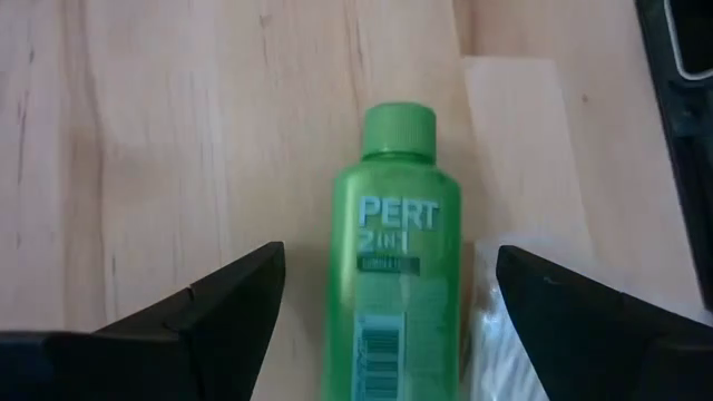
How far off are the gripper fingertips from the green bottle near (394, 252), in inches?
0.7 inches

